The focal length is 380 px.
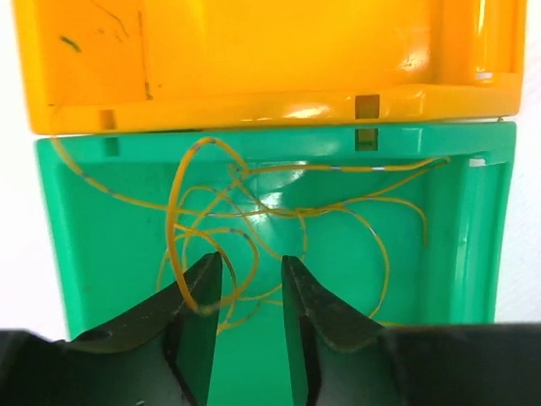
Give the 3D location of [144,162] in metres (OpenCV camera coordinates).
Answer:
(-0.045, -0.014, 0.136)

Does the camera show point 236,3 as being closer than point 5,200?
Yes

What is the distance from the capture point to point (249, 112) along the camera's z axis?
4.81 inches

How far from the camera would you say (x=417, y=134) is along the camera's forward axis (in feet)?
0.369

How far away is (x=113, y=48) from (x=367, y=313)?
0.594ft

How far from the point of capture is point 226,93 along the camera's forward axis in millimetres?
198

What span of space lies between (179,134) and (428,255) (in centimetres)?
13.0

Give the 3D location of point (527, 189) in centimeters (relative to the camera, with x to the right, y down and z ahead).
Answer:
(11.9, -0.6, 17.8)

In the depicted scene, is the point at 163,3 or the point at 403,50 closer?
the point at 403,50

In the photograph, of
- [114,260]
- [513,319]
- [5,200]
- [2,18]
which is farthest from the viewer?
[5,200]

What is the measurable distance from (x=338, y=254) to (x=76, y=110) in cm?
13.8

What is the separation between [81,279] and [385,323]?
151 mm

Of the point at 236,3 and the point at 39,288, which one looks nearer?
the point at 236,3

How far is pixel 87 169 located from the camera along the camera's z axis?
14.9 cm

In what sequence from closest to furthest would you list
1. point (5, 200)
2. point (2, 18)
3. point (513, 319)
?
point (513, 319) → point (2, 18) → point (5, 200)

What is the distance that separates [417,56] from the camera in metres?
0.175

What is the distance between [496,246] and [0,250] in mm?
301

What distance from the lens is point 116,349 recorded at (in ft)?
0.195

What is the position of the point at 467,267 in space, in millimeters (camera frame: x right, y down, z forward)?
(77, 25, 149)

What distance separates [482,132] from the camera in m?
0.131

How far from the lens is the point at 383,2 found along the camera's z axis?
0.570ft

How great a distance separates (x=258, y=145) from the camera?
0.409ft

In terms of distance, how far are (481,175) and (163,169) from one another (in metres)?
0.154
